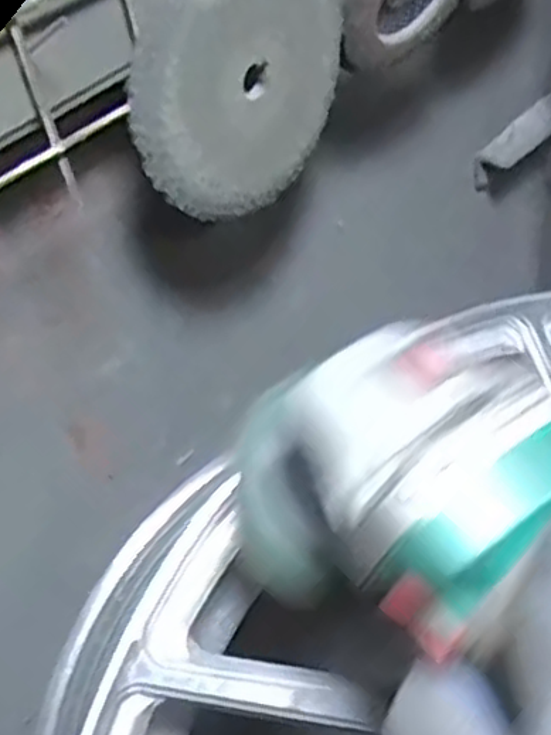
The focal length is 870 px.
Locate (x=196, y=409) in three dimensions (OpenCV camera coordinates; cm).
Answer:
(-5.4, 3.0, 59.6)

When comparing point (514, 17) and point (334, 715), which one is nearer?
point (334, 715)

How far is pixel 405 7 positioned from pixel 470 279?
34.0 cm

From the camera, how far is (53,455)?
51.6cm

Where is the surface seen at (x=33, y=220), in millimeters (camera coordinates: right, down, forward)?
(-115, -69, 431)

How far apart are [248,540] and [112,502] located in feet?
0.88

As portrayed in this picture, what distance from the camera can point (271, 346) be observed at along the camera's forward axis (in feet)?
2.02

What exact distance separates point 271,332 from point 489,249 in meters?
0.28

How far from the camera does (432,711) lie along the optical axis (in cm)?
23.1

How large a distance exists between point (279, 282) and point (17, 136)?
256 mm

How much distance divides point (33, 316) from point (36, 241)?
40mm

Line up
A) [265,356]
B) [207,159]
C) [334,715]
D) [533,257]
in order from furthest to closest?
[533,257] > [265,356] > [207,159] > [334,715]

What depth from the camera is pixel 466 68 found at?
0.66 metres

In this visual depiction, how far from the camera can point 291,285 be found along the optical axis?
23.65 inches

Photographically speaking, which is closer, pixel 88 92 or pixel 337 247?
pixel 88 92

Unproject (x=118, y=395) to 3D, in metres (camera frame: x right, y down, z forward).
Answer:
(-0.094, 0.018, 0.531)

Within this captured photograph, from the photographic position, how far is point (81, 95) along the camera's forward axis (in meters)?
0.37

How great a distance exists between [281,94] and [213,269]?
137mm

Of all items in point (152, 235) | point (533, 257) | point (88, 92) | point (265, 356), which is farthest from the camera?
point (533, 257)

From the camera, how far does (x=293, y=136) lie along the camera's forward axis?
1.494 feet

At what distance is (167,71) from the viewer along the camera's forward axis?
384 mm

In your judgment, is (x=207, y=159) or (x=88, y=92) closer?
(x=88, y=92)

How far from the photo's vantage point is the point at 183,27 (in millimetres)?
379
